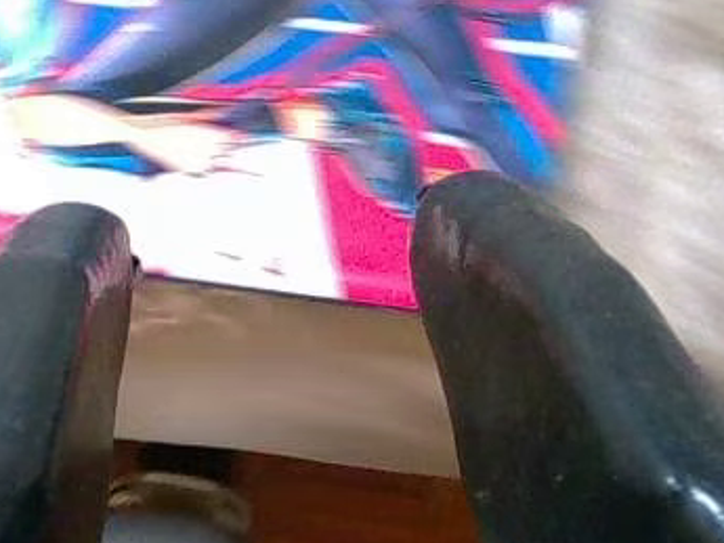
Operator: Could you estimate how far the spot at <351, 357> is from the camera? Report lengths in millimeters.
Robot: The estimated depth of the spot at <351, 357> from the camera is 250 millimeters.
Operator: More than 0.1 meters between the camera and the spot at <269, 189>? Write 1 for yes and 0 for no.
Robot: 1
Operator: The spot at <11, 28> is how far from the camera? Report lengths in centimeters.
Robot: The camera sees the spot at <11, 28> at a depth of 22.1 centimeters.
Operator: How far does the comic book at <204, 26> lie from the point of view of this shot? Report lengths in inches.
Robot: The comic book at <204, 26> is at a depth of 8.8 inches.
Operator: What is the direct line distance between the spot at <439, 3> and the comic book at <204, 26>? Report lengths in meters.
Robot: The vector from the spot at <439, 3> to the comic book at <204, 26> has a length of 0.062 meters.
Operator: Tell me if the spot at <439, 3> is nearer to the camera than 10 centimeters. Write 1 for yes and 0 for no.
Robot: 0
